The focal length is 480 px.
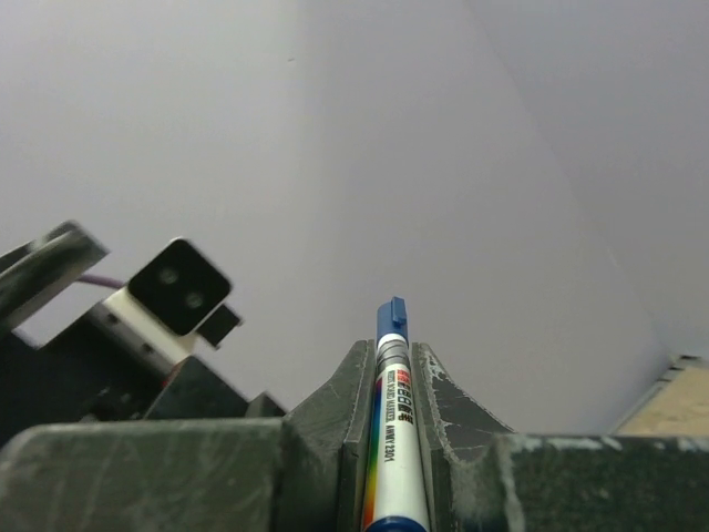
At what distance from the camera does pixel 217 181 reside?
0.639m

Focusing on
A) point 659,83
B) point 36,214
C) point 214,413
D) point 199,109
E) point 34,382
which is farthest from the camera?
point 199,109

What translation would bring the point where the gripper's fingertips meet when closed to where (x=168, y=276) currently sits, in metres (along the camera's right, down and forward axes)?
(-0.109, -0.023, 0.115)

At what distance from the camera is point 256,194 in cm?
64.7

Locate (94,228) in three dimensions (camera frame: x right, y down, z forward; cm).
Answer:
(-30.8, -4.4, 60.5)

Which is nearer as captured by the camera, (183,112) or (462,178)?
(183,112)

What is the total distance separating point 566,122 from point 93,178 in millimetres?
640

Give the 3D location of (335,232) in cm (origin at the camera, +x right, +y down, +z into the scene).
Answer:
(-2.5, -4.6, 66.2)

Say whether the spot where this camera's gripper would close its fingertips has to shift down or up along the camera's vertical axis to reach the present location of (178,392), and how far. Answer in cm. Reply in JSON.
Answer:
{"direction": "down", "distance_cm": 2.8}

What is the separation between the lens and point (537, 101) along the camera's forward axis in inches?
28.09

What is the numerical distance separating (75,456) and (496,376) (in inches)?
27.86

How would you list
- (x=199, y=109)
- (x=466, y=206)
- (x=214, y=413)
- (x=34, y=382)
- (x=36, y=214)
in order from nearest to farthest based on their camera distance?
(x=34, y=382)
(x=214, y=413)
(x=36, y=214)
(x=199, y=109)
(x=466, y=206)

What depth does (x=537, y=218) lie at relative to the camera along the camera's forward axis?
72.5cm

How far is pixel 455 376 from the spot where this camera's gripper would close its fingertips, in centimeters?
56.1

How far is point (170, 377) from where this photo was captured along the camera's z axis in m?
0.228

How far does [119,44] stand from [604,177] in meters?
0.678

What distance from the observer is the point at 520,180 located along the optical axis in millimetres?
725

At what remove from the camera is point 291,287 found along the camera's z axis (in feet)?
2.115

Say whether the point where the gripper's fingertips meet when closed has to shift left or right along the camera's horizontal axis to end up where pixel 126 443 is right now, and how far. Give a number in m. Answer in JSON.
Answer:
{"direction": "left", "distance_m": 0.029}

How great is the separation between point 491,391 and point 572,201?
1.078ft

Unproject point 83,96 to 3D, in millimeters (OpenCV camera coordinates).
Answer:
(-328, -206, 619)

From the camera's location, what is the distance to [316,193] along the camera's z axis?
662mm

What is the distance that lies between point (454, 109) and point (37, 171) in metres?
0.548

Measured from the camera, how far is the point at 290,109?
2.187 feet

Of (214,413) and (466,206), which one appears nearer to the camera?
(214,413)

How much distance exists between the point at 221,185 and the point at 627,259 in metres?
0.617

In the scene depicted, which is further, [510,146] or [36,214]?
[510,146]
